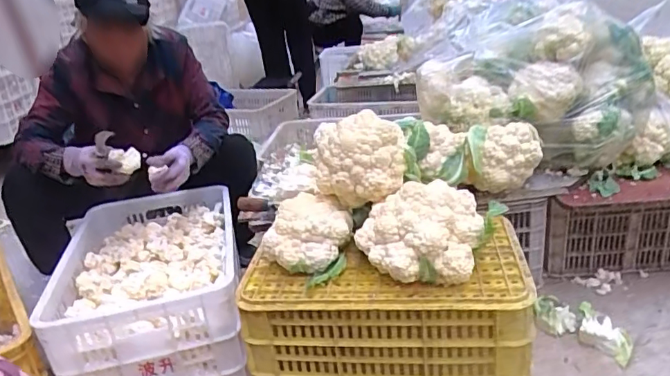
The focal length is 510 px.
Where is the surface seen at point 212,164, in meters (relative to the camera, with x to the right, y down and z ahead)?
(-0.322, -0.063, 1.349)

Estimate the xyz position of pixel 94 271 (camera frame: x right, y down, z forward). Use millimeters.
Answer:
(-528, 185, 1129)

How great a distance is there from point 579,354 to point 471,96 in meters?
0.639

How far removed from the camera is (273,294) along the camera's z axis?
0.908m

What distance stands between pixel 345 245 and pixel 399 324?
0.616ft

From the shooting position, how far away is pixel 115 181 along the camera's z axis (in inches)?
44.19

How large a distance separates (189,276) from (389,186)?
1.633 ft

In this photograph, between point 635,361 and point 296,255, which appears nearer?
point 296,255

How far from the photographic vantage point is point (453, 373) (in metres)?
0.887

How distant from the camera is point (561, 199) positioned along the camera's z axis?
1197mm

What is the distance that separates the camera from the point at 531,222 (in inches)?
49.13

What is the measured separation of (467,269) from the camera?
858mm

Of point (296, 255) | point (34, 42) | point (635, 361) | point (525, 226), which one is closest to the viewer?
point (296, 255)

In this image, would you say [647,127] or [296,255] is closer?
[296,255]

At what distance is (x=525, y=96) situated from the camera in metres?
1.182

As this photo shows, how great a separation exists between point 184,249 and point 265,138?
91.7 cm

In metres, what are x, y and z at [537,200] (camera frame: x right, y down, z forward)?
(0.483, 0.029, 1.226)

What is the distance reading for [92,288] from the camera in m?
1.076

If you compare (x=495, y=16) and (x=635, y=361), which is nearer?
(x=635, y=361)

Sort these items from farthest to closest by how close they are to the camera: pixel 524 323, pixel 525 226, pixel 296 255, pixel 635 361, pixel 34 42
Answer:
pixel 34 42 > pixel 525 226 > pixel 635 361 > pixel 296 255 > pixel 524 323

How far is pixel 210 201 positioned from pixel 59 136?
0.396m

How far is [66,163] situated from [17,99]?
1680mm

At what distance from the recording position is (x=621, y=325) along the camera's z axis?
115.8 cm
